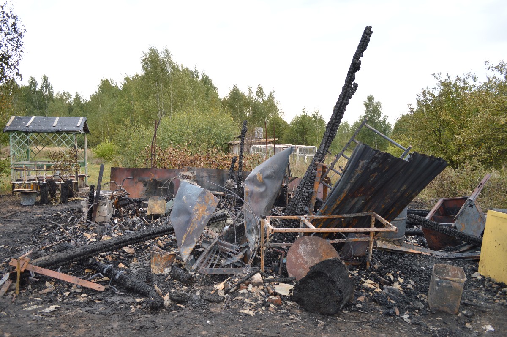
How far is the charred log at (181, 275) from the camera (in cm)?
495.7
